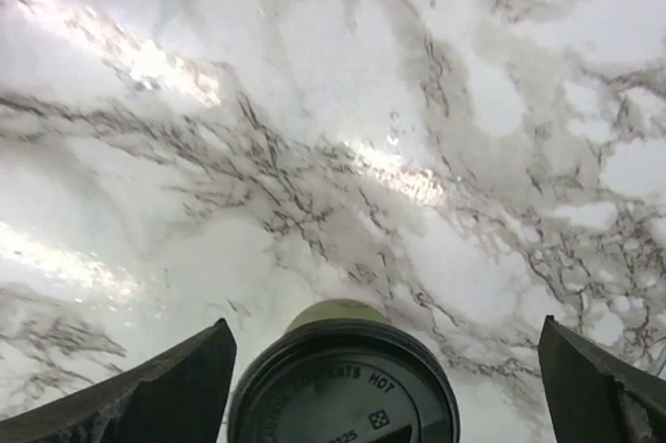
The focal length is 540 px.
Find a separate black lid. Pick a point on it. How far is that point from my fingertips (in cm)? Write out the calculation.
Where the fingertips would meet: pixel (384, 340), depth ≈ 14.9 cm
Separate black lid: pixel (343, 417), depth ≈ 19.6 cm
Ahead = object depth - fingertip depth = 19.6 - 14.9 = 4.7 cm
Right of the fingertips ≈ -1.7 cm
Down from the fingertips ≈ 3.5 cm
Total distance = √(ahead² + right² + down²) = √(4.7² + (-1.7)² + 3.5²) = 6.1 cm
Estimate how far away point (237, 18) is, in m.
0.27
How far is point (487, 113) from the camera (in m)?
0.30
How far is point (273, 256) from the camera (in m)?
0.30
